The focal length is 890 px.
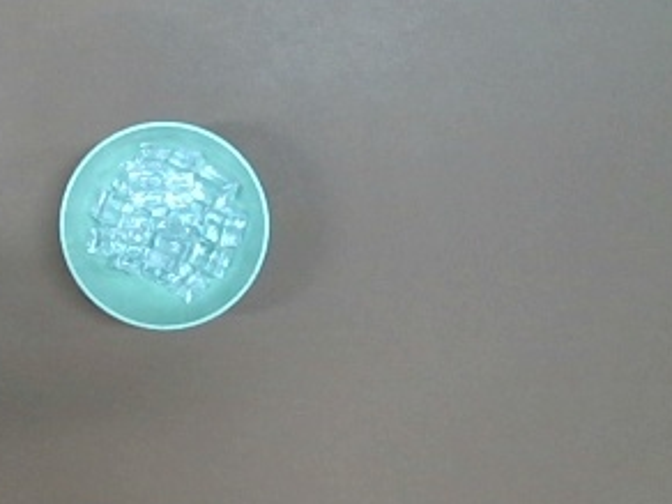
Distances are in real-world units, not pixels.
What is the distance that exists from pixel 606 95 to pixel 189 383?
34.6cm

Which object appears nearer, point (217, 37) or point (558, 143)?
point (217, 37)

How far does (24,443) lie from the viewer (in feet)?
2.023

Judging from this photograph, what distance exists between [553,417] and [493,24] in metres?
0.280

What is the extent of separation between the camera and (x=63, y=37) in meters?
0.580

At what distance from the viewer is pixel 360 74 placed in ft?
2.008

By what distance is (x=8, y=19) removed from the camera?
1.879 ft

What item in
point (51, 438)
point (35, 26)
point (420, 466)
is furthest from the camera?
point (420, 466)

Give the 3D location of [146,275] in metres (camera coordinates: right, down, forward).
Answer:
(-0.127, 0.015, 0.585)

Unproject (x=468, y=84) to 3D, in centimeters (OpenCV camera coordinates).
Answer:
(8.6, -11.3, 62.3)

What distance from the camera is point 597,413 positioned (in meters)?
0.673

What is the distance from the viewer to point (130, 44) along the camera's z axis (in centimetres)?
58.7

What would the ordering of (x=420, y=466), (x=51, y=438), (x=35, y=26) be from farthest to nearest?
(x=420, y=466) > (x=51, y=438) > (x=35, y=26)

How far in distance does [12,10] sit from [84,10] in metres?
0.048

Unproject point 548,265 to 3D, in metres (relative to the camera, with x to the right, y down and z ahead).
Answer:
(0.145, 0.010, 0.650)

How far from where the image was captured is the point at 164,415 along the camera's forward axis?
2.061 feet

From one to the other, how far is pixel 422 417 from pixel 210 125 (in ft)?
0.843

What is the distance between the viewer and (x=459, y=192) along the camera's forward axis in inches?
24.94

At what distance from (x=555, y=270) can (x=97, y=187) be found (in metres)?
0.321

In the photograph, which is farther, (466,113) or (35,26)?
(466,113)

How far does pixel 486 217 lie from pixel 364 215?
0.276ft

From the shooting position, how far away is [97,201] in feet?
1.876

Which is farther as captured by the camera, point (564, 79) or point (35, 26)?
point (564, 79)
